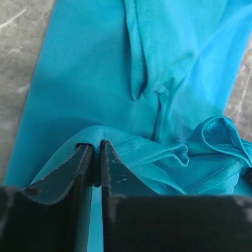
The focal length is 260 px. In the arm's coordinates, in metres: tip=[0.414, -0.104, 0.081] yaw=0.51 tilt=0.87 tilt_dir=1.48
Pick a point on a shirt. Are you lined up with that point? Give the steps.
Shirt: at (90, 55)
Going straight down, the gripper lands at: (58, 124)
Offset right in the picture ≈ 0.025 m
Offset up in the picture ≈ 0.053 m
Picture right, in the arm's axes = (cos(yaw), sin(yaw)) = (cos(0.51), sin(0.51)) = (0.873, 0.488)
Picture up, in the arm's axes = (-sin(yaw), cos(yaw)) = (-0.488, 0.873)
Move = offset right × picture right + offset up × picture up = 0.025 × (0.873, 0.488) + 0.053 × (-0.488, 0.873) = (-0.004, 0.058) m
Target = tip + move = (0.414, -0.104) + (-0.004, 0.058) = (0.410, -0.046) m
Distance to move = √((-0.004)² + 0.058²) = 0.058 m
Lined up (within 0.02 m)? 0.058 ≥ 0.02, so no
